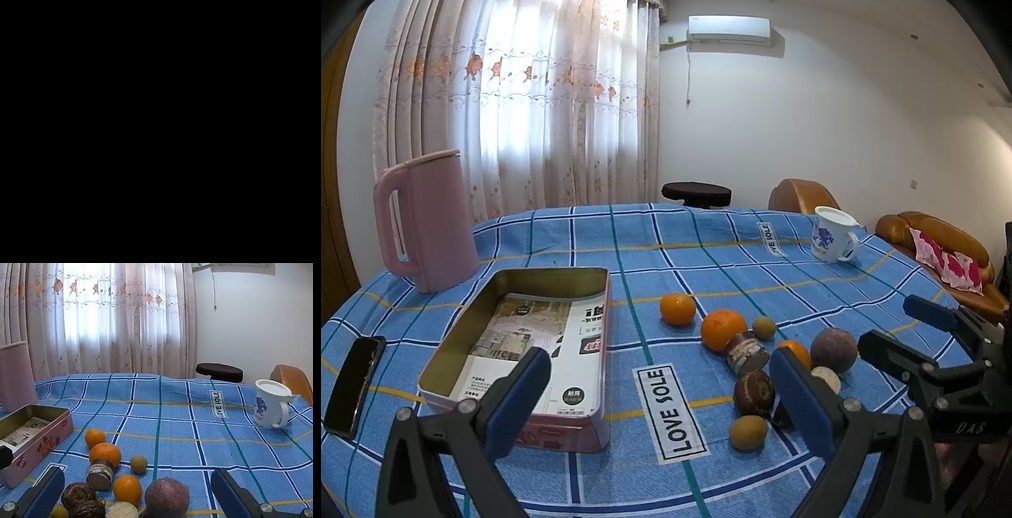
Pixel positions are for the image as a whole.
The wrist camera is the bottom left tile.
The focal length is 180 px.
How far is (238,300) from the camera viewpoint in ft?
6.858

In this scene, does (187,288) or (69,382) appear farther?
(187,288)

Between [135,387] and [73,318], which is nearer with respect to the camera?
[135,387]

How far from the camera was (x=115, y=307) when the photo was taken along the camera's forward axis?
4.651 ft

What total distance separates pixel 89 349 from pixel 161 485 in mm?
1345

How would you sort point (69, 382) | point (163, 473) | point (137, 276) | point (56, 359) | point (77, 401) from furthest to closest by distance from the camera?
point (137, 276), point (56, 359), point (69, 382), point (77, 401), point (163, 473)

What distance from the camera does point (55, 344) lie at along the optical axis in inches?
41.56

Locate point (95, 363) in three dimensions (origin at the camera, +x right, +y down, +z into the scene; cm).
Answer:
(-48.4, -22.9, 136.2)

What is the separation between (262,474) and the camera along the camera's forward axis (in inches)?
8.54

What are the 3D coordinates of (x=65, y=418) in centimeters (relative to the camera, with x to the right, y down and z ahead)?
(-17.6, 5.0, 30.8)

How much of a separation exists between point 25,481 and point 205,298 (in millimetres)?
2805

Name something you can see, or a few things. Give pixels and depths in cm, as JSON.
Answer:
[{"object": "purple round fruit", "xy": [167, 498], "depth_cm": 14.6}]

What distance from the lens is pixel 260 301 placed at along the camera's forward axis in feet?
6.252

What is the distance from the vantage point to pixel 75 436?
31.4cm

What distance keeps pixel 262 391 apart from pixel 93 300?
52.99 inches

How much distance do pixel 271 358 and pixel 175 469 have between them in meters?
2.435

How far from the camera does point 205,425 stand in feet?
1.215

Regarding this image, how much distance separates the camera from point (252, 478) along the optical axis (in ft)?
0.692
